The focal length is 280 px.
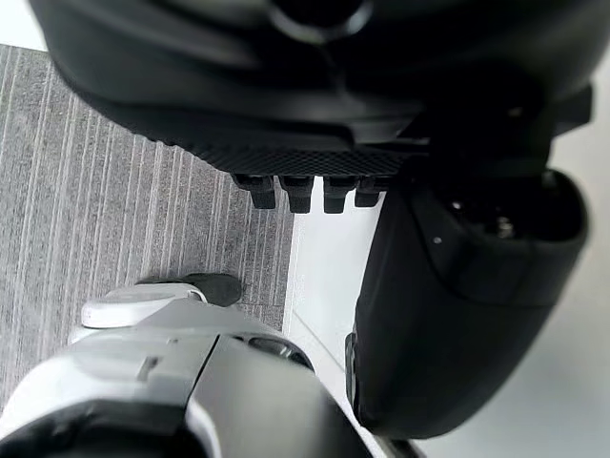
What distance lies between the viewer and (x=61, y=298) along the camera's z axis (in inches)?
21.40

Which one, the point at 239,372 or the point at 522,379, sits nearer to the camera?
the point at 239,372

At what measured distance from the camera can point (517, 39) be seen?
0.04 metres

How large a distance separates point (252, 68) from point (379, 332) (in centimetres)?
5.6

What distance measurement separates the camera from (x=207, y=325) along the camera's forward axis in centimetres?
12.5

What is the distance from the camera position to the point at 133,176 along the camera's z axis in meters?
0.57

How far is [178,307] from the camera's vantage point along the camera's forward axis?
0.13 meters

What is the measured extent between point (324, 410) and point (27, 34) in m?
0.77

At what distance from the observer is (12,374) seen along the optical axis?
1.721 feet

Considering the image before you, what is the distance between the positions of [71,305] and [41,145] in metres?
0.31

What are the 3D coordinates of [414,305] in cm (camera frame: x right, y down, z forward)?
(1.8, 1.2, 5.4)

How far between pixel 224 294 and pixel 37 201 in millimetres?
386

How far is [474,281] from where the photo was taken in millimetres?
45

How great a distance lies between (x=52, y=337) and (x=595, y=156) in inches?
30.58

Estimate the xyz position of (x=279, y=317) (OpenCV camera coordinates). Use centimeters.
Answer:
(-8.6, 16.7, 64.1)

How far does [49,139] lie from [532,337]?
76.2 cm

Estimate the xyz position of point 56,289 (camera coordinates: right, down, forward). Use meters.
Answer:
(-0.499, 0.089, 0.542)

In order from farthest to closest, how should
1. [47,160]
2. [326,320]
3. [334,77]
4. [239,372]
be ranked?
1. [47,160]
2. [326,320]
3. [239,372]
4. [334,77]

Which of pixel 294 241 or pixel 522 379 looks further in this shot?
pixel 294 241

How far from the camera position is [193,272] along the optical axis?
59.8 centimetres

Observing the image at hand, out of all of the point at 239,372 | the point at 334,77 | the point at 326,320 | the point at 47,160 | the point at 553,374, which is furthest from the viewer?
the point at 47,160

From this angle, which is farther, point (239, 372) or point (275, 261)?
point (275, 261)

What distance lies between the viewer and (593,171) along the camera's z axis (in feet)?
0.31
